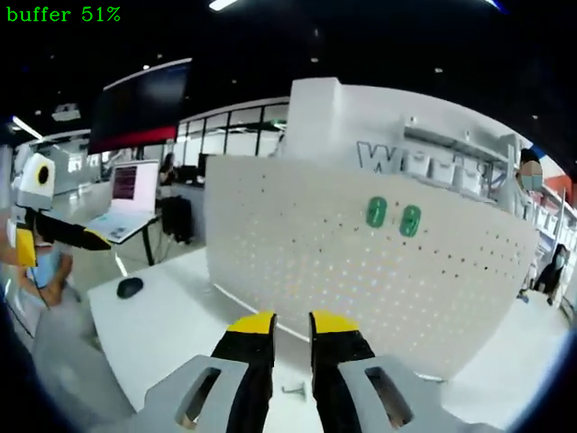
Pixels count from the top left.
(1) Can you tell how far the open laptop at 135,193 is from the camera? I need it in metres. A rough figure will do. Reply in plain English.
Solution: The depth is 0.64 m.
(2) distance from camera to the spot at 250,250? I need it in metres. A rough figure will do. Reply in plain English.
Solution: Roughly 0.40 m.
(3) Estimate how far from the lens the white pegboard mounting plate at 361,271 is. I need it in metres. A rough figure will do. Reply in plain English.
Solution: Close to 0.28 m.
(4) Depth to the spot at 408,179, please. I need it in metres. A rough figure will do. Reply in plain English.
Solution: About 0.22 m.
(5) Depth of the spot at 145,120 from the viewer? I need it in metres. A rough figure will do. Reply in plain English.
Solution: I'd estimate 0.47 m.
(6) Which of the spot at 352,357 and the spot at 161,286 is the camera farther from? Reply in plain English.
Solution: That's the spot at 161,286.
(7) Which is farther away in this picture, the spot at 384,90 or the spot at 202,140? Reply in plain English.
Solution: The spot at 202,140 lies farther out.
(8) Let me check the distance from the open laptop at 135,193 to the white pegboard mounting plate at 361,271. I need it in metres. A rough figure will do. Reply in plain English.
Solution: Best guess: 0.91 m.
